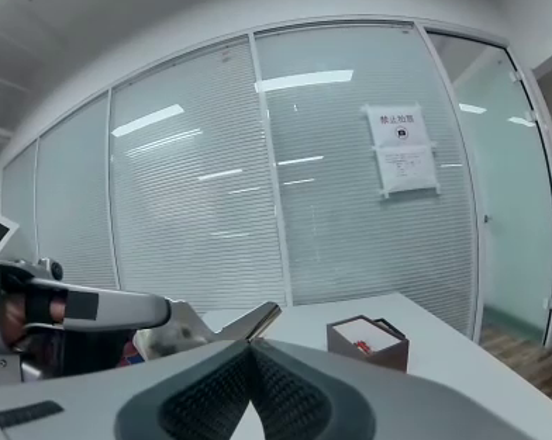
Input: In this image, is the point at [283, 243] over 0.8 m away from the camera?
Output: yep
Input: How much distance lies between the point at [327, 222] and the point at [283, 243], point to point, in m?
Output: Estimated: 0.242 m.
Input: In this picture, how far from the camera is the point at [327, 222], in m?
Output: About 1.060 m from the camera.
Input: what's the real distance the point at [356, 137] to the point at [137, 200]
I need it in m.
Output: Around 1.315 m.
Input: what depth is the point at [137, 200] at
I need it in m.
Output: It's 1.150 m away.
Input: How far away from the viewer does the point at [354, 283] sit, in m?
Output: Estimated at 1.031 m.
